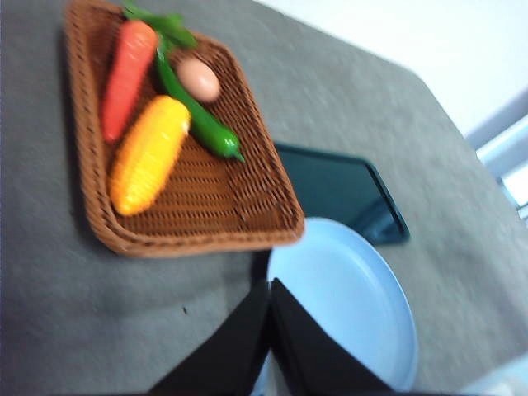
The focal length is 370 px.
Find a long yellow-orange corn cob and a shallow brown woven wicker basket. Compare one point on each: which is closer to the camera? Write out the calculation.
Long yellow-orange corn cob: at (149, 153), depth ≈ 32.1 cm
Shallow brown woven wicker basket: at (207, 216), depth ≈ 37.2 cm
Compare the depths: 32.1 < 37.2
Closer to the camera: long yellow-orange corn cob
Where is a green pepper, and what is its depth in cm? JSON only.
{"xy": [199, 120], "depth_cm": 40.9}
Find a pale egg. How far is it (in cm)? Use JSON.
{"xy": [199, 78], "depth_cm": 43.8}
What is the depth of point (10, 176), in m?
0.299
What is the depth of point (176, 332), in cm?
30.2
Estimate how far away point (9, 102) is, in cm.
33.6
